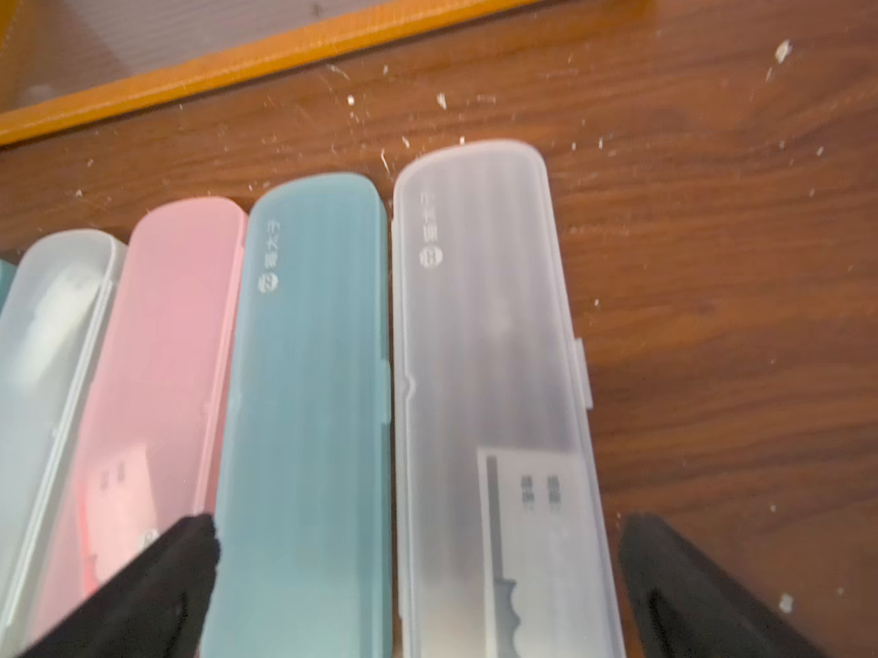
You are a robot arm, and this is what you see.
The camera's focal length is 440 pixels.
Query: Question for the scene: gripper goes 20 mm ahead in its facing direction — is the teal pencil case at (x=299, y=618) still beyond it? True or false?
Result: True.
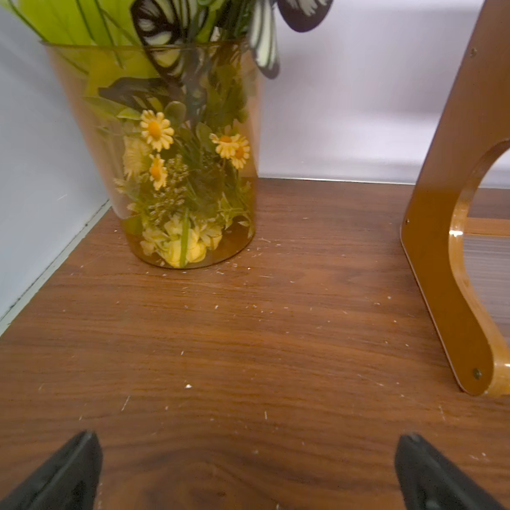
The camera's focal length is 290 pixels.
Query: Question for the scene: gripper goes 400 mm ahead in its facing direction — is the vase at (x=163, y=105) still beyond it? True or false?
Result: False.
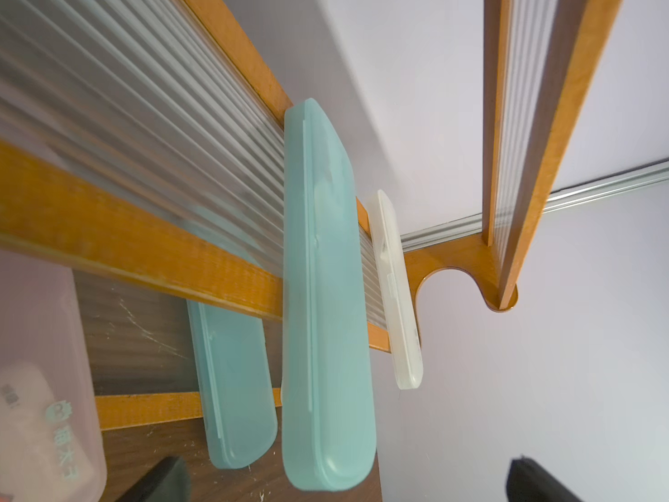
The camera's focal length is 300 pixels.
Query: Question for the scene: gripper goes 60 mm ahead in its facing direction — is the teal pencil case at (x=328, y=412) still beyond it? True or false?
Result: False.
